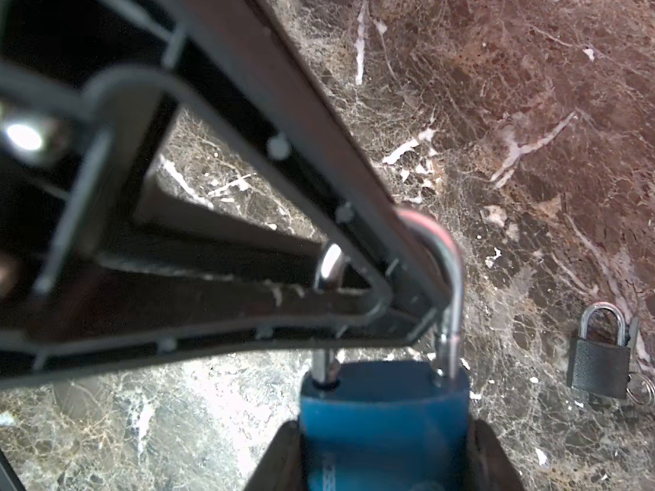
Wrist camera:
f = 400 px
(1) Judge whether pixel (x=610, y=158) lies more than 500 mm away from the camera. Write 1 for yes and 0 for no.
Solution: 0
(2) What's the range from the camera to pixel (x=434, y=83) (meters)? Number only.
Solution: 0.258
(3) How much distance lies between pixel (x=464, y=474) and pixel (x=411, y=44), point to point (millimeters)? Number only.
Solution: 252
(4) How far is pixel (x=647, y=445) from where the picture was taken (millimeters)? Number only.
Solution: 222
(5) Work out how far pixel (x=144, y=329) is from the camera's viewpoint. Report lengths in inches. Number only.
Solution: 2.6
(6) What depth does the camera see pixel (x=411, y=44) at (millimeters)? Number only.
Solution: 262
